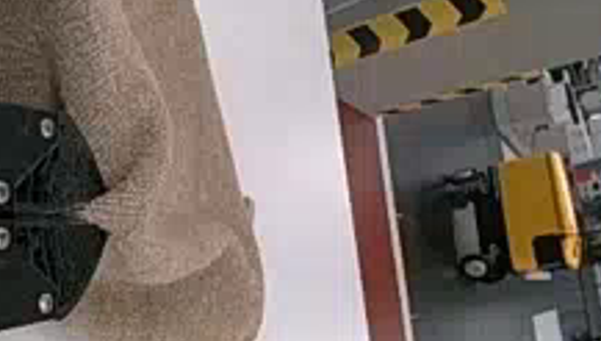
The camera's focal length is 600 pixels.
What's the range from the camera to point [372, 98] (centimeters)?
Approx. 274.6 cm
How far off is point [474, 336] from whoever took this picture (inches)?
Approx. 158.7 in
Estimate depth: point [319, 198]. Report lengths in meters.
Approx. 0.503 m
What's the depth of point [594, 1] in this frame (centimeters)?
Approx. 205.6 cm
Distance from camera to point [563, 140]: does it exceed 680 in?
No
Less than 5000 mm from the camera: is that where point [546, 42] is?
Yes
